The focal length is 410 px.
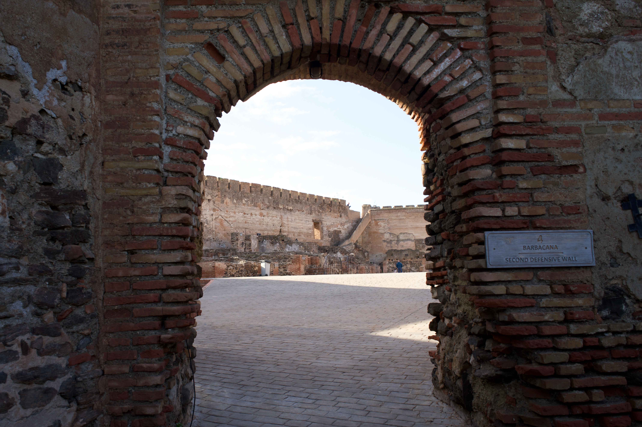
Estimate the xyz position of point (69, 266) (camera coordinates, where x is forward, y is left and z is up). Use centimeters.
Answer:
(265, 161, -34)

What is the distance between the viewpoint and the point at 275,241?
86.4 feet

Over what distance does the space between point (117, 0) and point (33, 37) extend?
28.1 inches

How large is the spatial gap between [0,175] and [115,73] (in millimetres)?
1050

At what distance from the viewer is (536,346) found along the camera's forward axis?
2.65 meters

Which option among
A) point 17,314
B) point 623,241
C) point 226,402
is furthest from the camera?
point 226,402

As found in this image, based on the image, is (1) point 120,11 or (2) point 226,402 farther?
(2) point 226,402

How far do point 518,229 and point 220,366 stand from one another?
352cm

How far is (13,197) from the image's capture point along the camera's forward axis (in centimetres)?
243

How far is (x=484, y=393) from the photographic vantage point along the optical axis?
2938 mm

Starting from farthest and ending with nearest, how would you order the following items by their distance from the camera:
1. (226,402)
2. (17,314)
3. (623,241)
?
(226,402) > (623,241) > (17,314)

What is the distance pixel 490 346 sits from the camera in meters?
2.88

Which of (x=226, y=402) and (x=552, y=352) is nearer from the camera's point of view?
(x=552, y=352)

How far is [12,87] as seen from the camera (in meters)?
2.45

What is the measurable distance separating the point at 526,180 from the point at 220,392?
3204 millimetres

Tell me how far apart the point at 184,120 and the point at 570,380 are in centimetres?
309

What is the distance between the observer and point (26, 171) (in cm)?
250

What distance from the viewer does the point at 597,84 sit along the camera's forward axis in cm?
302

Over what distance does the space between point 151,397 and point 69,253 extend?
106cm

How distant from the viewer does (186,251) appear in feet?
9.41

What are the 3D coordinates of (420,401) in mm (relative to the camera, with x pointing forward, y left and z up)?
(3623, -874, -1640)

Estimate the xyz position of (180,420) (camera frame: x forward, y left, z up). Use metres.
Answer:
(3.03, 1.03, -1.51)
